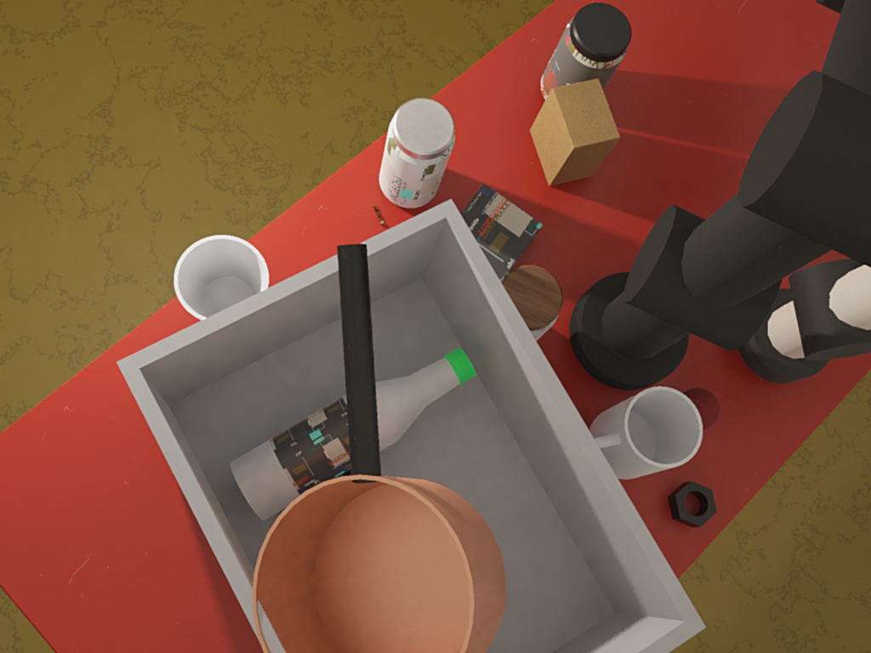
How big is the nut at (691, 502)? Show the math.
Physical size ≈ 4.3 cm
Opposite edges: (687, 482), (696, 526)
Size in the image = √((696 - 687)² + (526 - 482)²) = 45 px
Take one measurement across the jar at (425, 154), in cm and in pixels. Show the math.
Physical size ≈ 5.9 cm
Opposite edges: (385, 146), (448, 159)
Size in the image = √((448 - 385)² + (159 - 146)²) = 64 px
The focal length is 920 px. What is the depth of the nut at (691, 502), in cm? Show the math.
Depth = focal length × physical size / size in the image = 920 × 4.3 / 45 = 87.9 cm
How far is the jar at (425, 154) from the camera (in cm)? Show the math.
Depth = focal length × physical size / size in the image = 920 × 5.9 / 64 = 84.8 cm
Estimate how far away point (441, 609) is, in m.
0.719
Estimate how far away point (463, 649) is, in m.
0.617
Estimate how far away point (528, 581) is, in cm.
87.1
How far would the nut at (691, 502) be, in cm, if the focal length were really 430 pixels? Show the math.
Depth = focal length × physical size / size in the image = 430 × 4.3 / 45 = 41.1 cm
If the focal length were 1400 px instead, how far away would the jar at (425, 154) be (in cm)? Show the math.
Depth = focal length × physical size / size in the image = 1400 × 5.9 / 64 = 129.1 cm
